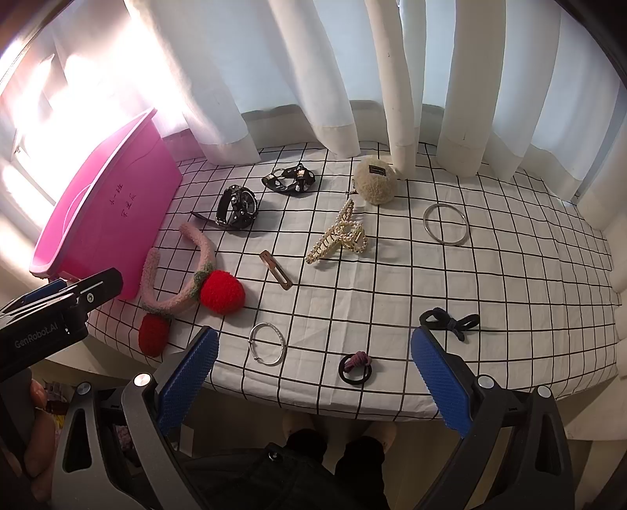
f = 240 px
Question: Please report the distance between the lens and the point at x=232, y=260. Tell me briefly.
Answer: Depth: 0.340 m.

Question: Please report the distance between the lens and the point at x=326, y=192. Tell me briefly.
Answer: Depth: 0.365 m.

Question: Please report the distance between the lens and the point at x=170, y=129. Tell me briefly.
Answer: Depth: 0.418 m.

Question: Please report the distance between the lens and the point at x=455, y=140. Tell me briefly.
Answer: Depth: 0.288 m.

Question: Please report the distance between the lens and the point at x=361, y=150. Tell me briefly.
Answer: Depth: 0.401 m.

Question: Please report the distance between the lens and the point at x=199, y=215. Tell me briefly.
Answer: Depth: 0.377 m.

